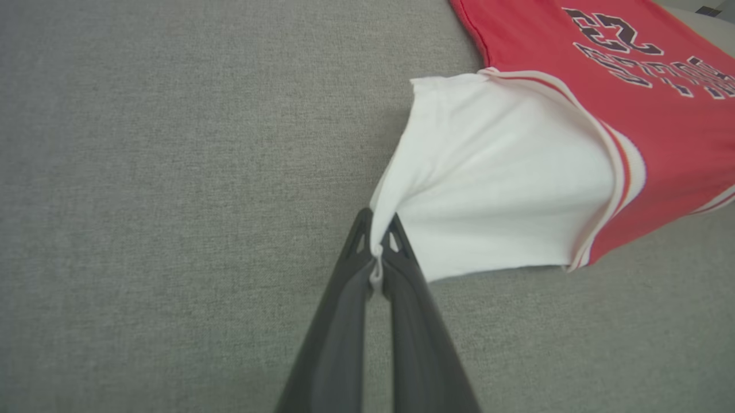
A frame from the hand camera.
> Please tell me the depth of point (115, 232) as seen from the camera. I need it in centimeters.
13.7
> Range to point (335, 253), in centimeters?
14.8
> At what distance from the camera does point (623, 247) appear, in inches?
7.0
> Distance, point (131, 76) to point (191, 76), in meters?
0.037
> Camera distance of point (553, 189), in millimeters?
127
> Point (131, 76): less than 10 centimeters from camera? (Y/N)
N
